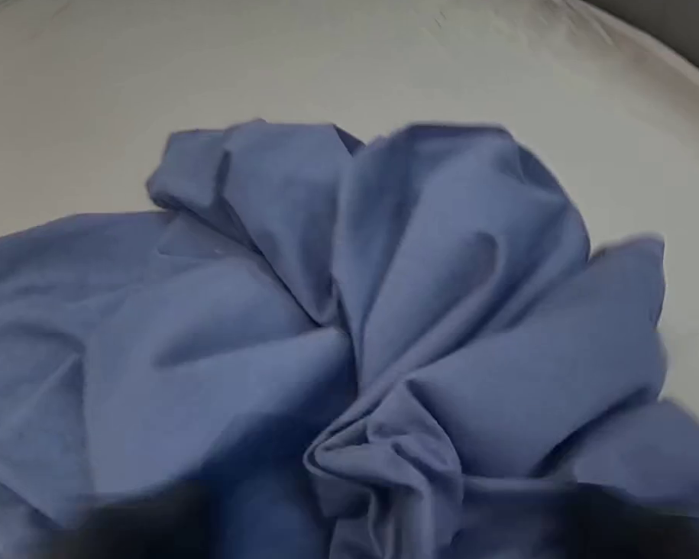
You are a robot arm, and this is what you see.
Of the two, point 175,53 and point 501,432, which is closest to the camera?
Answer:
Point 501,432, it seems.
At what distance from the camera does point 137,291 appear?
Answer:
Looks like 18.8 centimetres.
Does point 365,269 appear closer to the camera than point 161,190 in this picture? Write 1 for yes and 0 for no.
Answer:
1
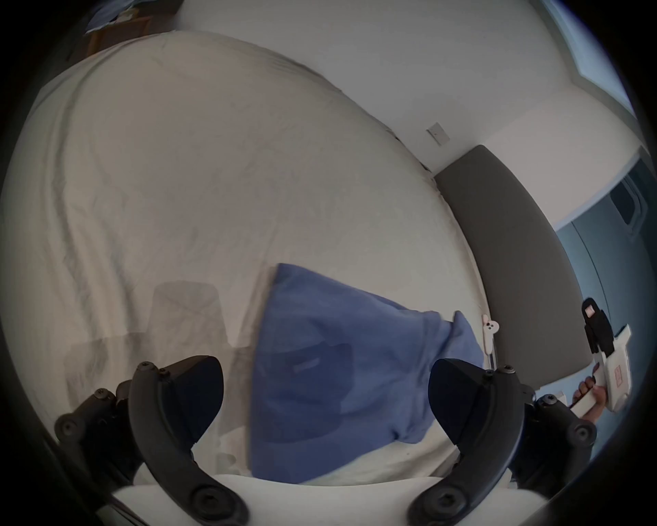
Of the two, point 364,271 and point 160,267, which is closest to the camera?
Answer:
Point 160,267, it seems.
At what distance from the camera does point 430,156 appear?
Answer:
Looks like 115.9 centimetres.
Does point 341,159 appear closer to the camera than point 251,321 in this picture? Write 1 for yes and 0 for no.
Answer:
0
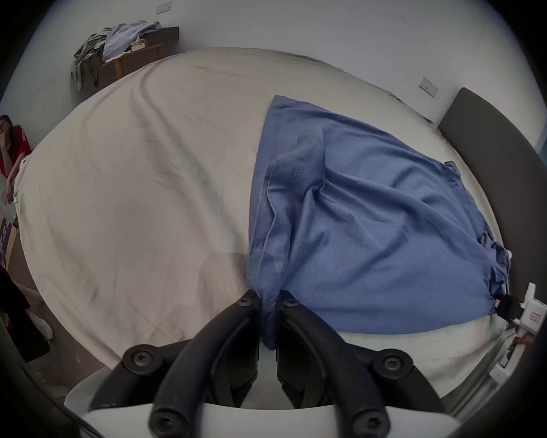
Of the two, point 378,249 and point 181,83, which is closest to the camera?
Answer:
Point 378,249, it seems.
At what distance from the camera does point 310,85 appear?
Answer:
Looks like 36.2 centimetres.
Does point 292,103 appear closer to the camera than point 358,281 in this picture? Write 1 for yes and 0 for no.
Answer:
0
